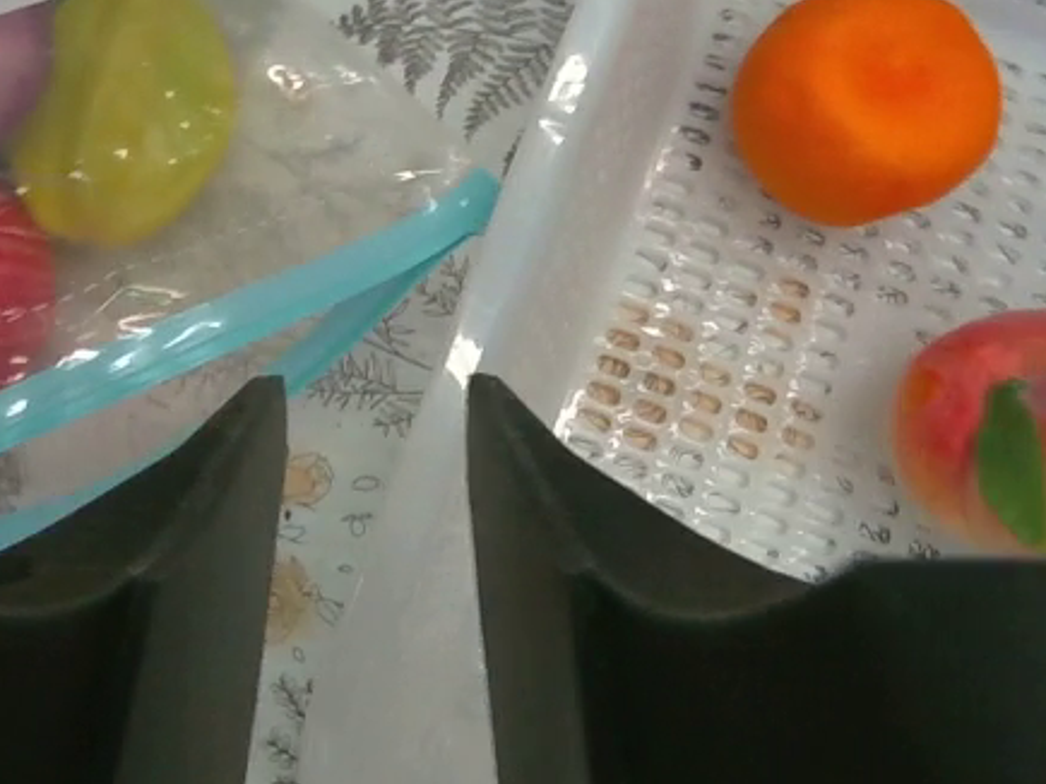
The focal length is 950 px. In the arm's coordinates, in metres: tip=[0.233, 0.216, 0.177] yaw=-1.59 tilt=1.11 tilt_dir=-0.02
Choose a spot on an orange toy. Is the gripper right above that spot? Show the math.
Orange toy: pixel (864, 97)
Spot straight below the gripper: (387, 452)
Offset right in the picture: about 0.137 m
Offset up in the picture: about 0.095 m
Picture right, in the arm's axes = (cos(yaw), sin(yaw)) = (cos(-1.59), sin(-1.59)) = (-0.019, -1.000)
Picture up, in the arm's axes = (-sin(yaw), cos(yaw)) = (1.000, -0.019)
Move = offset right * picture right + offset up * picture up = 0.137 * (-0.019, -1.000) + 0.095 * (1.000, -0.019) = (0.092, -0.139) m
Goal = tip + move = (0.233, 0.216) + (0.092, -0.139) = (0.325, 0.077) m
Length of the move = sqrt(0.092^2 + (-0.139)^2) = 0.167 m
Lined up (within 0.02 m)? 0.167 >= 0.02, so no
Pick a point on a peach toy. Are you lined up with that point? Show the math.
Peach toy: pixel (1032, 434)
Spot straight below the gripper: (387, 452)
Offset right in the picture: about 0.167 m
Offset up in the picture: about 0.000 m
Picture right, in the arm's axes = (cos(yaw), sin(yaw)) = (cos(-1.59), sin(-1.59)) = (-0.019, -1.000)
Picture up, in the arm's axes = (-sin(yaw), cos(yaw)) = (1.000, -0.019)
Move = offset right * picture right + offset up * picture up = 0.167 * (-0.019, -1.000) + 0.000 * (1.000, -0.019) = (-0.003, -0.167) m
Goal = tip + move = (0.233, 0.216) + (-0.003, -0.167) = (0.230, 0.049) m
Length of the move = sqrt((-0.003)^2 + (-0.167)^2) = 0.167 m
Lined up (within 0.02 m)? 0.167 >= 0.02, so no
